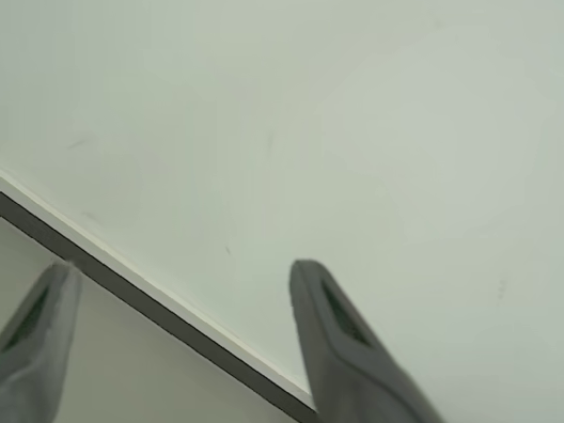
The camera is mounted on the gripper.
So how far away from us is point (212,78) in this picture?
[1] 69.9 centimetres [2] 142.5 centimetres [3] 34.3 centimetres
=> 1
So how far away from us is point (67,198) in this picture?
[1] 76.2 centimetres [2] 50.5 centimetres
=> 1
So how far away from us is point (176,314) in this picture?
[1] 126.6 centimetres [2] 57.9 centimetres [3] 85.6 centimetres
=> 3
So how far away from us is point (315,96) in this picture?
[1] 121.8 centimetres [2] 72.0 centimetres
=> 2
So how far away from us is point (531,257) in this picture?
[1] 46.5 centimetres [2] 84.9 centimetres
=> 2
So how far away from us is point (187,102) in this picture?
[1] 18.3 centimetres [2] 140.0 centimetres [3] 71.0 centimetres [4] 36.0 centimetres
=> 3
